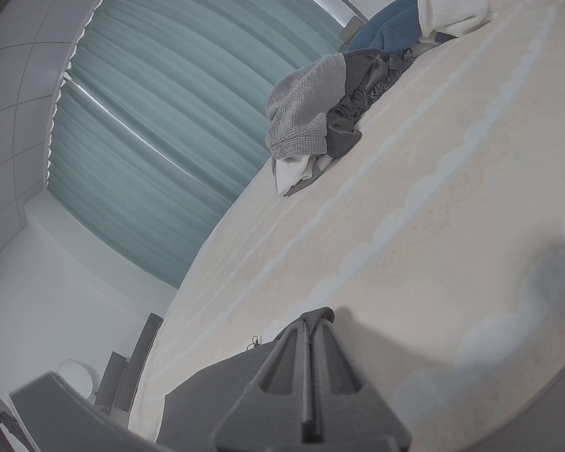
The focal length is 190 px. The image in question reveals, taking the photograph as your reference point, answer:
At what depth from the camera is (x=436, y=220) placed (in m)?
0.073

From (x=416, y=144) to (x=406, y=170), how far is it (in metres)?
0.028

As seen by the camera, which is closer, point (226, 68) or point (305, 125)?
point (305, 125)

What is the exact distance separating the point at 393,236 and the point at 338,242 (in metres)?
0.044

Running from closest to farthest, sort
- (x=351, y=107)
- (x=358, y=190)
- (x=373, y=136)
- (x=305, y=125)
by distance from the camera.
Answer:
(x=358, y=190) < (x=373, y=136) < (x=305, y=125) < (x=351, y=107)

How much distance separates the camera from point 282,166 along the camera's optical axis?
267mm

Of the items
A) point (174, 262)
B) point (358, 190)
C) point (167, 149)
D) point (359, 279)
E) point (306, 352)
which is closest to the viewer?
point (306, 352)

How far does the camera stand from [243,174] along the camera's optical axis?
1.550 m

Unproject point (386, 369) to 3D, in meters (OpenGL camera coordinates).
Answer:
(0.040, -0.057, -0.056)

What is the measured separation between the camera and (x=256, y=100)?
1.237m

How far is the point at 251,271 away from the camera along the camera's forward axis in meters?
0.237

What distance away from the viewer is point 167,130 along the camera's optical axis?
133.3 cm

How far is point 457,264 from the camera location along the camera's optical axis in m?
0.055

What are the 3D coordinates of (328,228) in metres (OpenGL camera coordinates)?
(0.038, -0.002, -0.151)

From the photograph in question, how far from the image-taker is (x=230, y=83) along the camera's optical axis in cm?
116.3

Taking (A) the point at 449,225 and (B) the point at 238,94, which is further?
(B) the point at 238,94

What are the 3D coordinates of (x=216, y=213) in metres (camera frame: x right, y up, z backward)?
(-0.626, 0.117, -1.752)

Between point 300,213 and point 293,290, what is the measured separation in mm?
99

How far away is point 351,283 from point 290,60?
1561 mm

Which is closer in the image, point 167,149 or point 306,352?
point 306,352

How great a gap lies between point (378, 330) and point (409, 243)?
0.147ft

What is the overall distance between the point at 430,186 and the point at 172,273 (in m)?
2.649

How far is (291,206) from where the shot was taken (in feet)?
0.847
